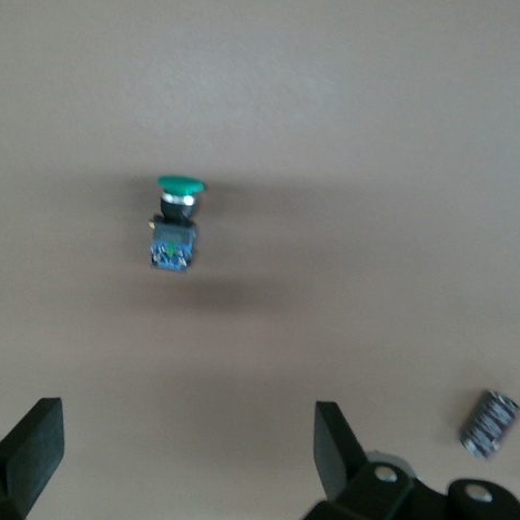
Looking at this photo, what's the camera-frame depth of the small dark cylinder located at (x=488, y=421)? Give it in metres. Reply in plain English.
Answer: Along the camera's viewing axis, the small dark cylinder located at (x=488, y=421) is 0.417m out.
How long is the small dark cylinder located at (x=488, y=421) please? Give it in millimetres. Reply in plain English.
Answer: The true length of the small dark cylinder located at (x=488, y=421), not its pixel size, is 65mm.
